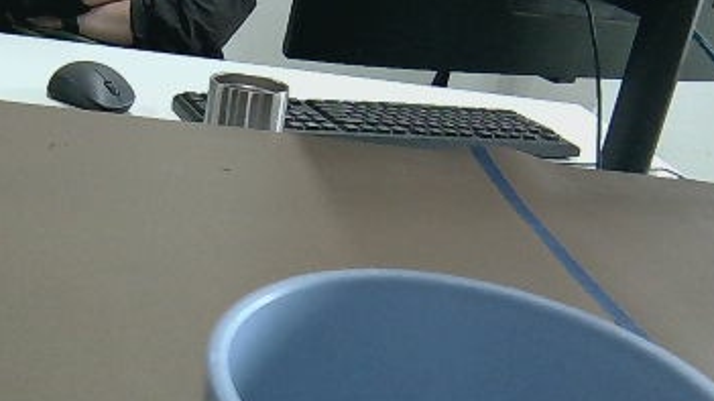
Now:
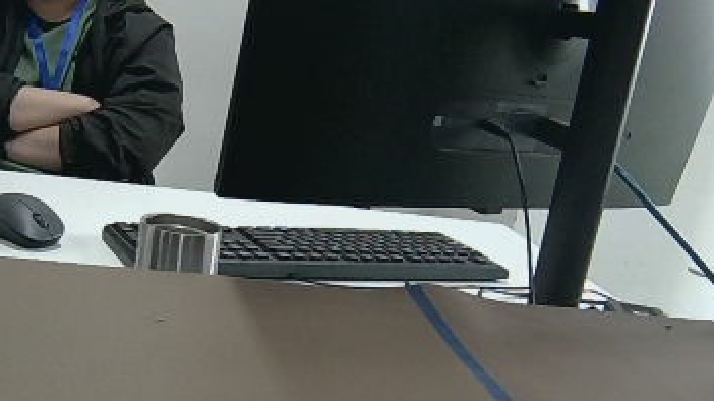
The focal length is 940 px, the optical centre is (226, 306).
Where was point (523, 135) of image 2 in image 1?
[602, 0]
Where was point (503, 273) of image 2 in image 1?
[574, 151]
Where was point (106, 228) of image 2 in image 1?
[176, 98]
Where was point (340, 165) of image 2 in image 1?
[410, 27]
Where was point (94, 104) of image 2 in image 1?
out of view
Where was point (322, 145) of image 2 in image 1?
[393, 5]
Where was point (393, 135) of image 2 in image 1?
out of view
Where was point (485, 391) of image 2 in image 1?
[540, 242]
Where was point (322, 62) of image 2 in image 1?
out of view
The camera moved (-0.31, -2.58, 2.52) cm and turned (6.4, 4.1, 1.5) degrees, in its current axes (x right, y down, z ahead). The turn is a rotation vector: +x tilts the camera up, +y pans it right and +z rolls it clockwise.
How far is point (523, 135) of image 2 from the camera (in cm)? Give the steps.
In image 1: (602, 0)
Lens distortion: small
With the camera's turn undone = (602, 0) rotated by (-6.4, -4.1, -1.5) degrees = (510, 110)
Shift in y = 110 - 135 = -25 px
Pixels from centre = 110 - 306 = -196 px
Depth = (focal length × move down - pixels from centre × move ahead) / shift = (940 × (-2.58) - (-196) × 2.52) / (-25) = (-2425.2 - (-493.92)) / (-25) = -1931.28 / (-25) = 77.3 cm
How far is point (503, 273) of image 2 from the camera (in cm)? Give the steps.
In image 1: (574, 151)
Lens distortion: small
With the camera's turn undone = (574, 151) rotated by (-6.4, -4.1, -1.5) degrees = (493, 252)
Shift in y = 252 - 273 = -21 px
Pixels from centre = 252 - 306 = -54 px
Depth = (focal length × move down - pixels from centre × move ahead) / shift = (940 × (-2.58) - (-54) × 2.52) / (-21) = (-2425.2 - (-136.08)) / (-21) = -2289.12 / (-21) = 109.0 cm
